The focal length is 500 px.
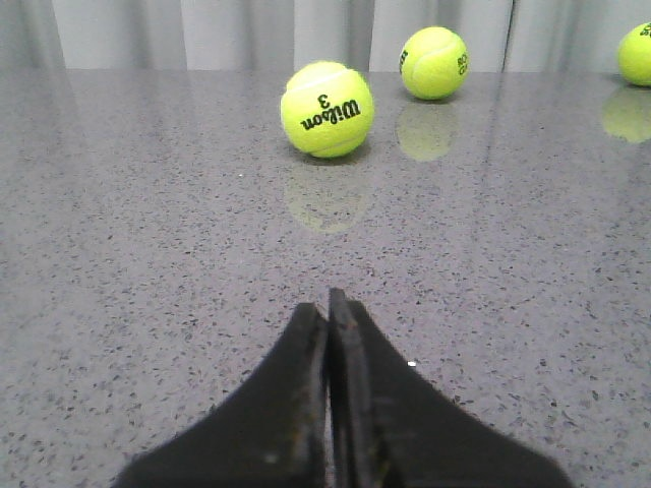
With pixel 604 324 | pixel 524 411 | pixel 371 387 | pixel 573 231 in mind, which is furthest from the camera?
pixel 573 231

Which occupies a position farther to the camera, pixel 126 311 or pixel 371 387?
pixel 126 311

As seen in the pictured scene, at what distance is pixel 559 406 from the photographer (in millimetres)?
177

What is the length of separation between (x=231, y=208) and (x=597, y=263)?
0.675ft

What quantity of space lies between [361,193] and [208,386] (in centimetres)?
17.6

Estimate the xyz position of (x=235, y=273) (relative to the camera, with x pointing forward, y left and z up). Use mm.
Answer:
(249, 45, -26)

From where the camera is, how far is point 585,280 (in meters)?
0.241

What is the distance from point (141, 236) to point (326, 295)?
0.119 meters

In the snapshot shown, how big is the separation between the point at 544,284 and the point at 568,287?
1.0 centimetres

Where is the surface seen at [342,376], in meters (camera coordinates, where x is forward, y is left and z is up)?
(0.097, -0.003, -0.030)

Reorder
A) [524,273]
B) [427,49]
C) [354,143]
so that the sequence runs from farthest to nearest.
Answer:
[427,49], [354,143], [524,273]

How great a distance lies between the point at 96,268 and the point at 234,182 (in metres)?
0.116

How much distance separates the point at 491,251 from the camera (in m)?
0.264

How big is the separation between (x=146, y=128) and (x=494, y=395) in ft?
1.236

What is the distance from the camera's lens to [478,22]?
601mm

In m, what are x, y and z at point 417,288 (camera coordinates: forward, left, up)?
(0.237, -0.043, -0.032)

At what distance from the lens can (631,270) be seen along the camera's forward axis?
0.247 metres

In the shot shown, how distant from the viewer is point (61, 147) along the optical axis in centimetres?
40.8

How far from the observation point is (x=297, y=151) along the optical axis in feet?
1.291

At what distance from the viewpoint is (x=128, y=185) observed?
34.2 centimetres

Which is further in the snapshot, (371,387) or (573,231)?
(573,231)

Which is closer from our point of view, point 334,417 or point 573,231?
point 334,417

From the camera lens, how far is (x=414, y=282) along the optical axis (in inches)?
9.50
